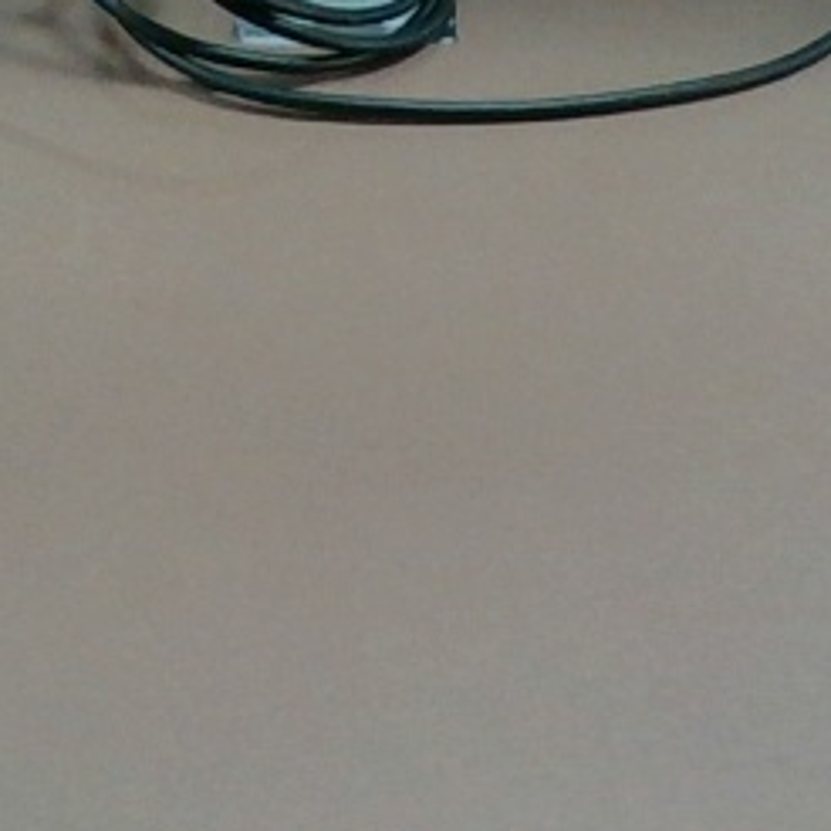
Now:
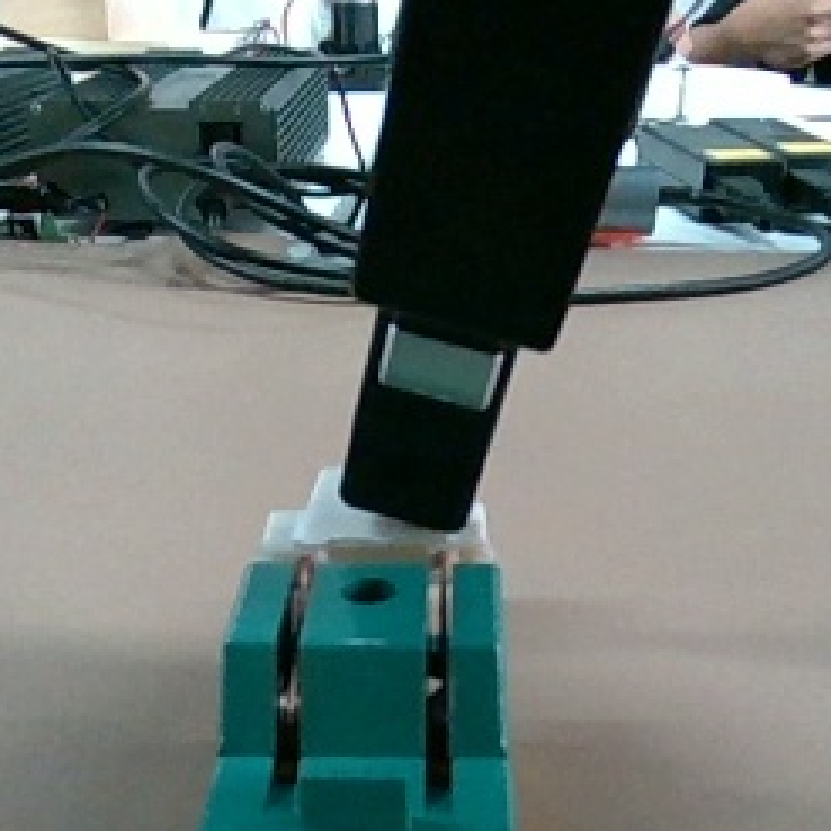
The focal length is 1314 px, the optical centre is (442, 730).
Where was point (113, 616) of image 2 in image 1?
[144, 797]
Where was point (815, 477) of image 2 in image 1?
out of view
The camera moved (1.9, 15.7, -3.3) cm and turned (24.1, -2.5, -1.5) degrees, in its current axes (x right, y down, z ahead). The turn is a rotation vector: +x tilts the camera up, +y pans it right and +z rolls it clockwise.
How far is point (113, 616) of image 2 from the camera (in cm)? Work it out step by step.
In image 1: (144, 797)
Lens distortion: small
Without the rotation = (144, 797) rotated by (-24.1, 2.5, 1.5) degrees = (163, 1388)
Parallax in y = 1388 − 616 = 772 px
Pixels from centre = 1388 − 730 = 658 px
Depth = (focal length × move down − pixels from centre × move ahead) / parallax = (1314 × 15.7 − 658 × (-3.3)) / 772 = (20629.8 − (-2171.4)) / 772 = 22801.2 / 772 = 29.5 cm
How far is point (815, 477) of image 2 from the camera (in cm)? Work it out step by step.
In image 1: out of view, so can't triangulate
Depth by eye ≈ 36.1 cm
